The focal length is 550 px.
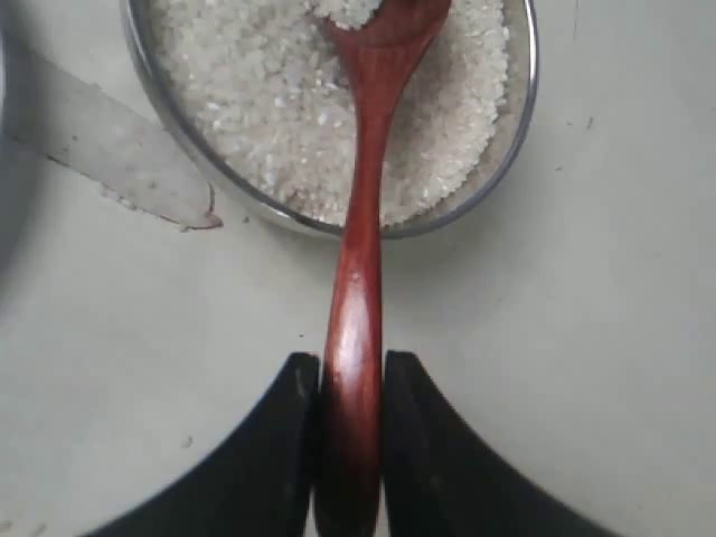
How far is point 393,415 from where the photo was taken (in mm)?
96

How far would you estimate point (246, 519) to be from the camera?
0.200ft

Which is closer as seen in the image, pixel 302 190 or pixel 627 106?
pixel 302 190

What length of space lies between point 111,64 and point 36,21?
2.5 cm

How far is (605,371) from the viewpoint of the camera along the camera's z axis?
302 mm

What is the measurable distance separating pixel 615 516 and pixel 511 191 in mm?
183

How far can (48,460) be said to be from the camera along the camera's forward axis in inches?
7.12

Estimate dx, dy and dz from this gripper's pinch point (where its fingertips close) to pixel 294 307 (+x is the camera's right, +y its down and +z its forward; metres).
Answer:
(-0.024, -0.007, 0.102)

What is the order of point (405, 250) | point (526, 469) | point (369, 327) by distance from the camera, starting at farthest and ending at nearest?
point (526, 469) > point (405, 250) > point (369, 327)

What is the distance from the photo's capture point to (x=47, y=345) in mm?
182

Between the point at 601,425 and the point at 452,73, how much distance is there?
0.687 ft

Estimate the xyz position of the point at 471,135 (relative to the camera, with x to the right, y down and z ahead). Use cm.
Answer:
(4.2, -3.9, 19.9)

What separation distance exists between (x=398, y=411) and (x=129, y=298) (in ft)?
0.439

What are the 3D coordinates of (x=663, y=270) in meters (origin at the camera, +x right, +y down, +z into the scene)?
(0.182, 0.015, 0.329)

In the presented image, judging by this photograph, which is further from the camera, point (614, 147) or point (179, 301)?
point (614, 147)

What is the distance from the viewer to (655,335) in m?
0.322

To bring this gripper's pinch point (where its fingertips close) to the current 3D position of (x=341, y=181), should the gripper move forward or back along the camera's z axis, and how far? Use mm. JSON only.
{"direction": "forward", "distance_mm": 52}

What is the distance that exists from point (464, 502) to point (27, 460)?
0.167 metres

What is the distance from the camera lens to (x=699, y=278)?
345mm

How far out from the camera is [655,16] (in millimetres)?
339

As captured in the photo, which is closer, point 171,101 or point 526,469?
point 171,101

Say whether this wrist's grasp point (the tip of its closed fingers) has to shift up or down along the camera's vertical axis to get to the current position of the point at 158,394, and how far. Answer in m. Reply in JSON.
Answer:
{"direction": "down", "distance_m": 0.021}

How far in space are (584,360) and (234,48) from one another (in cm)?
23.9

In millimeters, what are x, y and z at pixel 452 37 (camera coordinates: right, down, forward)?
(35, -75, 201)

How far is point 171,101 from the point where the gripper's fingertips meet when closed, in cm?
8.5

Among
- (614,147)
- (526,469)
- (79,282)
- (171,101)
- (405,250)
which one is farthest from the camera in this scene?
(614,147)

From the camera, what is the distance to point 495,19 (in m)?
0.204
